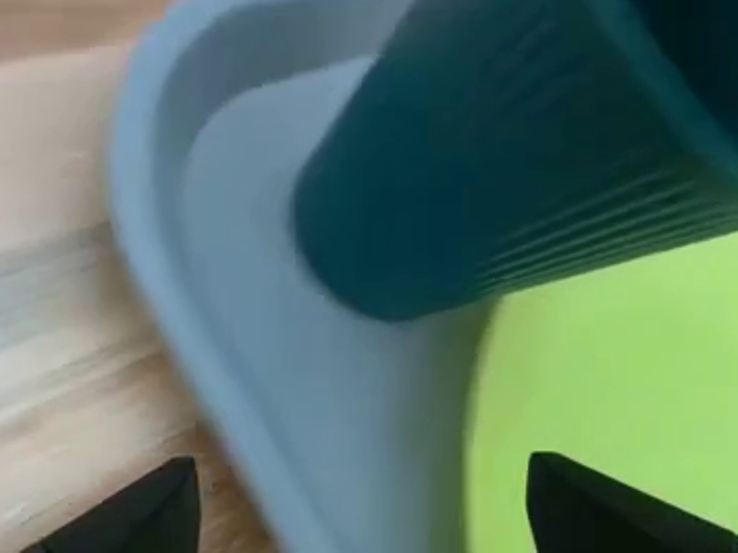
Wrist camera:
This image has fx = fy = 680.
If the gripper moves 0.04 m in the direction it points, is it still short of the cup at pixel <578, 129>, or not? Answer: No.
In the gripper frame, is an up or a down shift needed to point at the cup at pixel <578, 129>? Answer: up
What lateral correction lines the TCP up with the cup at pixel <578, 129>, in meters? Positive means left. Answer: -0.034
